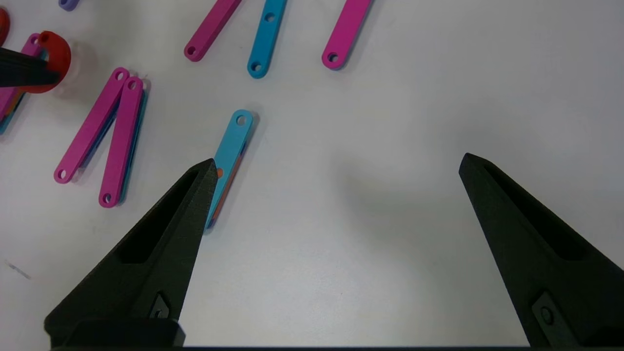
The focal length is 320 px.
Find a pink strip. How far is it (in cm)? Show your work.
Pixel: (111, 188)
Endpoints: (107, 207), (135, 77)
Span in the image = √((135 - 107)² + (207 - 77)²) = 133 px
Physical span ≈ 12.8 cm
Distance = focal length · physical span / span in the image = 320 · 12.8 / 133 = 30.8 cm
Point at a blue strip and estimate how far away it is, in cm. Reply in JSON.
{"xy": [259, 64], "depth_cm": 29.2}
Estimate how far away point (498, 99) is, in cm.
24.9
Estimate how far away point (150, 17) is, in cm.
33.5
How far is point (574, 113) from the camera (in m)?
0.24
